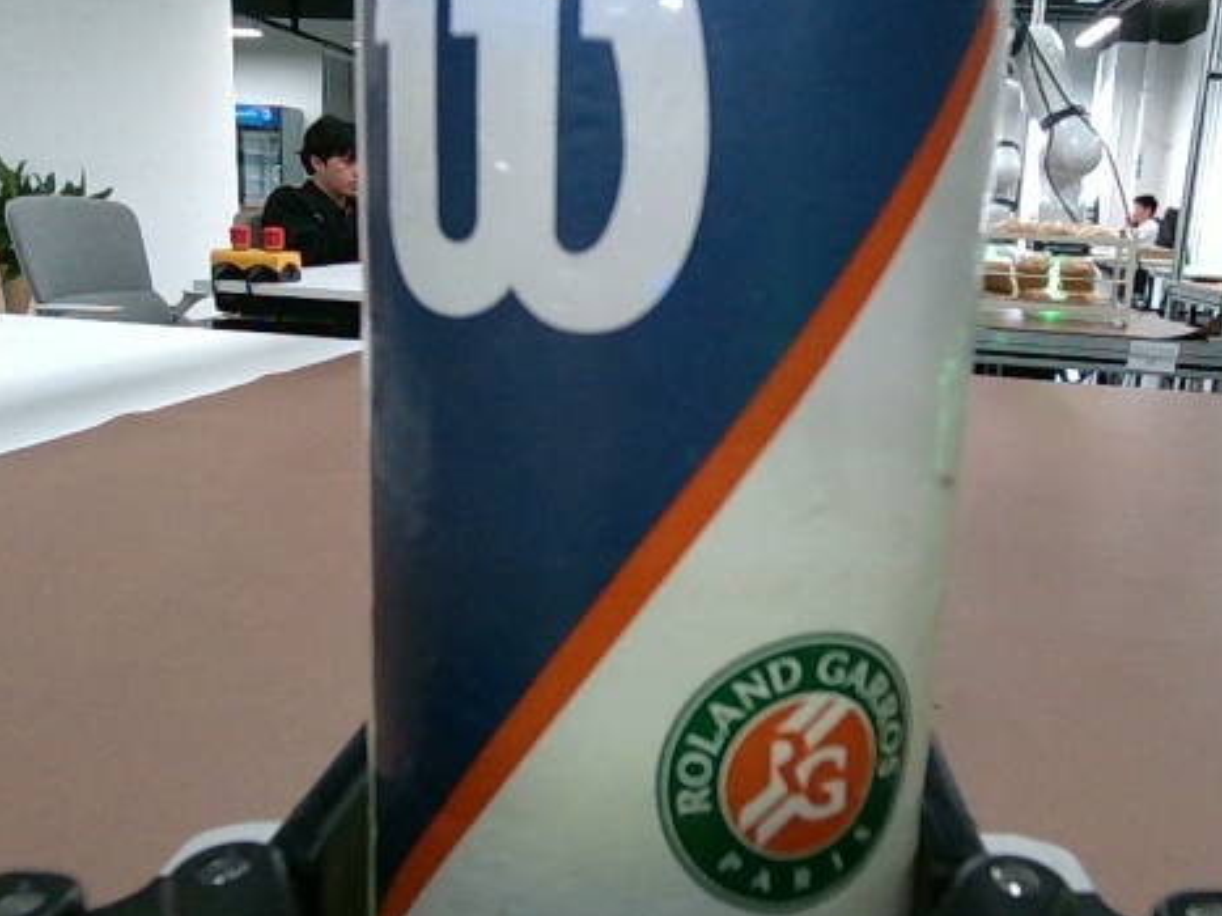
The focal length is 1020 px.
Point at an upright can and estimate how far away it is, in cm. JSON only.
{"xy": [681, 406], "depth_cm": 9.0}
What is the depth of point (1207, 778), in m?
0.33
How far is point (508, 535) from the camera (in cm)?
9.4
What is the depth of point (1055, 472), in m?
0.73
